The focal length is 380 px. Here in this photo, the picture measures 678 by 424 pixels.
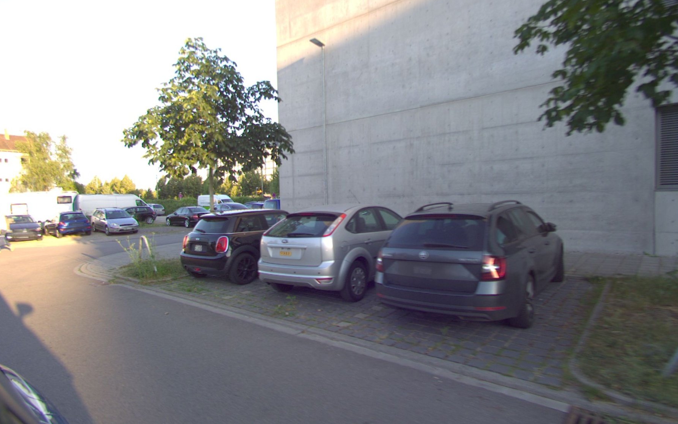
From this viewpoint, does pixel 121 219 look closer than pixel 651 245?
No

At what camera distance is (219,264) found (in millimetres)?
7171

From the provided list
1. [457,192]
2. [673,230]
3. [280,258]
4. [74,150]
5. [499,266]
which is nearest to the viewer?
[499,266]

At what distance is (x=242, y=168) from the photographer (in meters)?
9.19

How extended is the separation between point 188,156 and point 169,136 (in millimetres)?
774

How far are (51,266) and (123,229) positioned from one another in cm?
1179

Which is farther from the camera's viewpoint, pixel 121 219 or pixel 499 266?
pixel 121 219

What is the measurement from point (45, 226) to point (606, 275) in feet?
91.7

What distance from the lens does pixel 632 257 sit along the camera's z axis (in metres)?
8.17

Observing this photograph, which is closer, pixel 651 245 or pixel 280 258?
pixel 280 258

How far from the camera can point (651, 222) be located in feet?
27.5

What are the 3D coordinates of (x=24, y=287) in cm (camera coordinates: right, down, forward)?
(-658, 154, 783)

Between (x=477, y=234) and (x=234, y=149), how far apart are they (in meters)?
6.84

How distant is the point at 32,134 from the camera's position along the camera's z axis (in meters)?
51.4

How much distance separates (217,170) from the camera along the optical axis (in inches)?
350

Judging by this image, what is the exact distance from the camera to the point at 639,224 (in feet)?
27.9

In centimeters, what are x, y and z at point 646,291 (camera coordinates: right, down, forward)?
(434, 109, 540)

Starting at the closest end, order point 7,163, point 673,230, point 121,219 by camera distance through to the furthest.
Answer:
point 673,230, point 121,219, point 7,163

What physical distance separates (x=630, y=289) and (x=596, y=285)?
2.38 ft

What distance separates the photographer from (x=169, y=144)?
8.95 meters

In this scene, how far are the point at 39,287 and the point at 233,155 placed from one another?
4939 mm

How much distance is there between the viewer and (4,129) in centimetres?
5750

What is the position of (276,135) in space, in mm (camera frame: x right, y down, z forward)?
(-1667, -1992, 10095)
